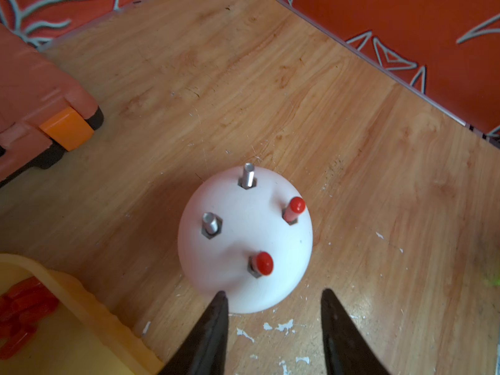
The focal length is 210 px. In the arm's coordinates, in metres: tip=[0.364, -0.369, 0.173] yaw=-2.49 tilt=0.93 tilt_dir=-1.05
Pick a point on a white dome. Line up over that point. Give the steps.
White dome: at (255, 227)
Going straight down, the gripper lands at: (260, 296)
Error right in the picture ≈ -0.005 m
Error up in the picture ≈ 0.041 m
Picture right, in the arm's axes = (cos(yaw), sin(yaw)) = (cos(-2.49), sin(-2.49)) = (-0.795, -0.606)
Picture up, in the arm's axes = (-sin(yaw), cos(yaw)) = (0.606, -0.795)
Move = error right · picture right + error up · picture up = -0.005 · (-0.795, -0.606) + 0.041 · (0.606, -0.795) = (0.029, -0.030) m
New position = tip + move = (0.364, -0.369) + (0.029, -0.030) = (0.393, -0.399) m
Length of the move = √(0.029² + (-0.030)²) = 0.042 m
Lined up already (within 0.02 m)? 0.042 ≥ 0.02, so no
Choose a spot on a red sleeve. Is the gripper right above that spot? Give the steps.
Red sleeve: at (263, 263)
Going straight down, the gripper lands at: (260, 296)
Error right in the picture ≈ -0.002 m
Error up in the picture ≈ 0.017 m
Picture right, in the arm's axes = (cos(yaw), sin(yaw)) = (cos(-2.49), sin(-2.49)) = (-0.795, -0.606)
Picture up, in the arm's axes = (-sin(yaw), cos(yaw)) = (0.606, -0.795)
Move = error right · picture right + error up · picture up = -0.002 · (-0.795, -0.606) + 0.017 · (0.606, -0.795) = (0.012, -0.012) m
New position = tip + move = (0.364, -0.369) + (0.012, -0.012) = (0.376, -0.381) m
Length of the move = √(0.012² + (-0.012)²) = 0.017 m
Lined up (within 0.02 m)? 0.017 < 0.02, so yes
